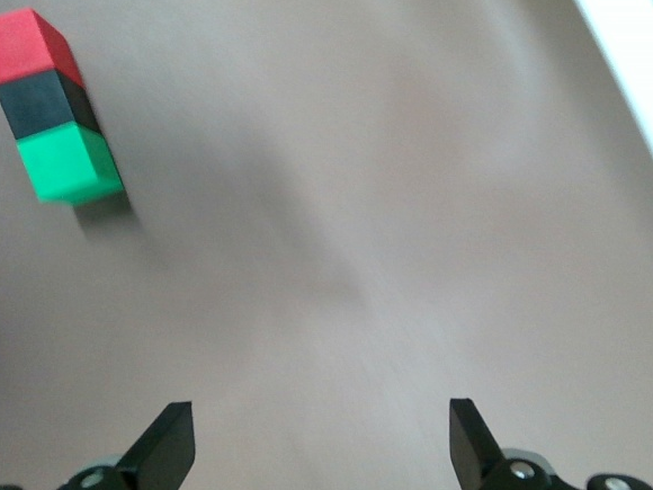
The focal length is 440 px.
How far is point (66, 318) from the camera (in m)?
0.28
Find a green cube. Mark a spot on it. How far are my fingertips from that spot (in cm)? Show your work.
Where the fingertips would meet: at (322, 407), depth ≈ 16.4 cm
Green cube: at (69, 162), depth ≈ 23.4 cm
Ahead = object depth - fingertip depth = 23.4 - 16.4 = 7.0 cm
Right of the fingertips ≈ -14.2 cm
Down from the fingertips ≈ -10.6 cm
Straight-line distance = √(ahead² + right² + down²) = √(7.0² + (-14.2)² + (-10.6)²) = 19.1 cm
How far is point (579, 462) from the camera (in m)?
0.32
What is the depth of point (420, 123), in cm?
30.4
